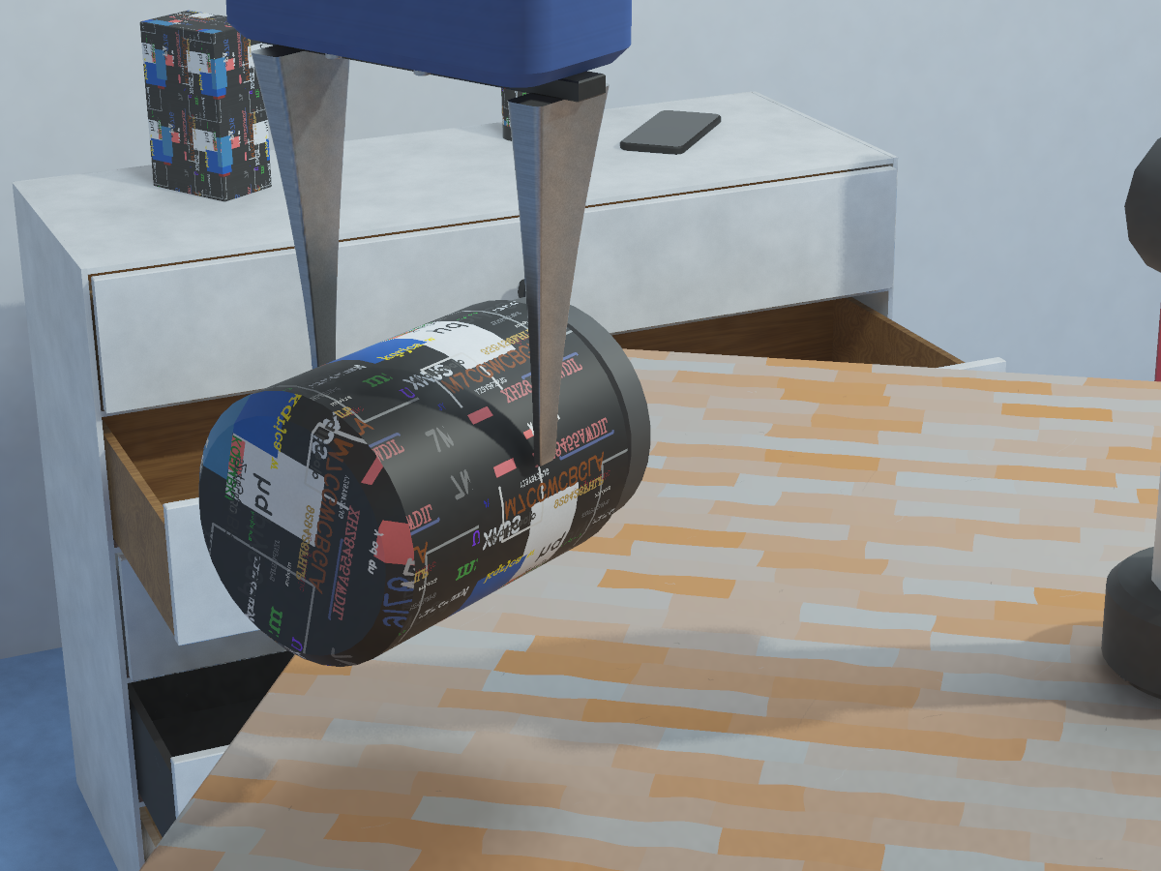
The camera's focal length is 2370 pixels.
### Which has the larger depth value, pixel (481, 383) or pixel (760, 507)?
pixel (760, 507)

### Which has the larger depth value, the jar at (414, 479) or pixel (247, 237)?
pixel (247, 237)

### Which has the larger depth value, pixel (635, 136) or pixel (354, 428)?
pixel (635, 136)

